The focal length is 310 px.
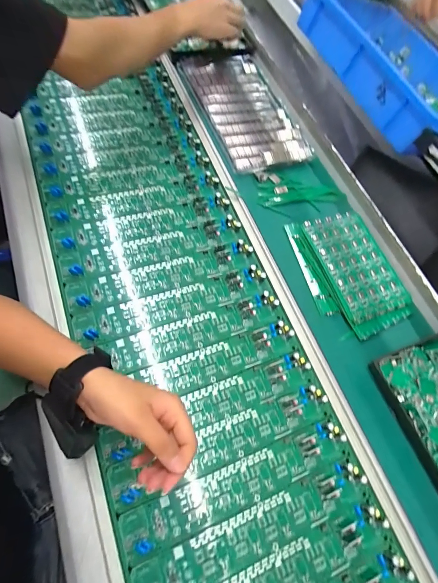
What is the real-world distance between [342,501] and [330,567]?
65 mm

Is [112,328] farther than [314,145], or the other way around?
[314,145]

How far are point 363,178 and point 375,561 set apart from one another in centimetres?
62.0

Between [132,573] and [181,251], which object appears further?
[181,251]

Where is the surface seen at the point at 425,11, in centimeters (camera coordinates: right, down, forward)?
(43.3, -58.7, 65.5)

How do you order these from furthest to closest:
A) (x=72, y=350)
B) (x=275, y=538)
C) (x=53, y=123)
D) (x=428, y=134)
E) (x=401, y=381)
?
(x=53, y=123) → (x=428, y=134) → (x=401, y=381) → (x=275, y=538) → (x=72, y=350)

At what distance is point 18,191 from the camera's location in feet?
1.591

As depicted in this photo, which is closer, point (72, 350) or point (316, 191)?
point (72, 350)

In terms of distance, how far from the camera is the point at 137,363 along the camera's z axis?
0.397 meters

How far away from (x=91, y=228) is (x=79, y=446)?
30.3 centimetres

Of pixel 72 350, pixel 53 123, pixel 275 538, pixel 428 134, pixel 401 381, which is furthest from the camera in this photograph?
pixel 53 123

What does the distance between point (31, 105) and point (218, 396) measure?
0.594 metres

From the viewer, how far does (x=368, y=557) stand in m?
0.348

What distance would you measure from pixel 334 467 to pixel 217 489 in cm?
14.8

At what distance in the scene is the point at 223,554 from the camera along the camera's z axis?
1.082 ft

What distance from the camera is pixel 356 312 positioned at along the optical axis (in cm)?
44.6

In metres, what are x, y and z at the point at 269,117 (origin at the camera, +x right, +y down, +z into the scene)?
(0.100, -0.345, 0.615)

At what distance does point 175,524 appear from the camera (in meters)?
0.333

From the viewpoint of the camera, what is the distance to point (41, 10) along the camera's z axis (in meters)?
0.373

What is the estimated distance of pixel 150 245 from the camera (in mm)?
472

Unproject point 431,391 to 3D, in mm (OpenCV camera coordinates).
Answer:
(273, 129, 400)

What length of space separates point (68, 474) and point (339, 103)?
0.912 m

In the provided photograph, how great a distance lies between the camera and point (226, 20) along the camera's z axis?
0.566 m
